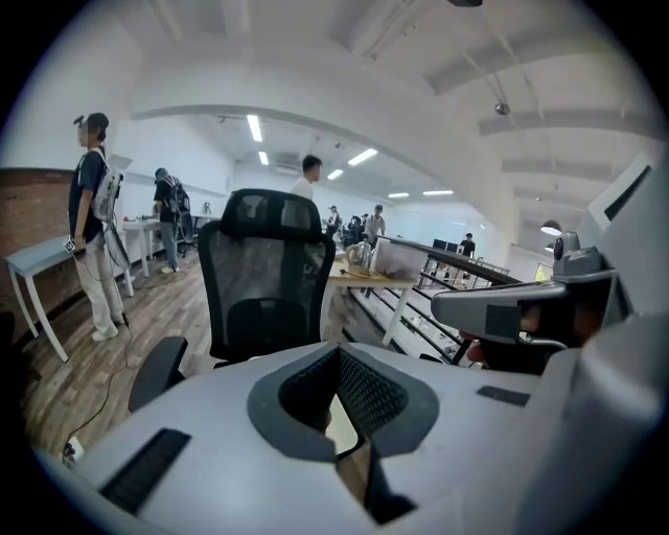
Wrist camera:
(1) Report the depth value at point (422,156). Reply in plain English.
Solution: 1.93 m, roughly.
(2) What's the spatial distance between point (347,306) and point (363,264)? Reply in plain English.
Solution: 1.14 m
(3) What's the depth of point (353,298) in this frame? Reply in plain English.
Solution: 2.34 m.
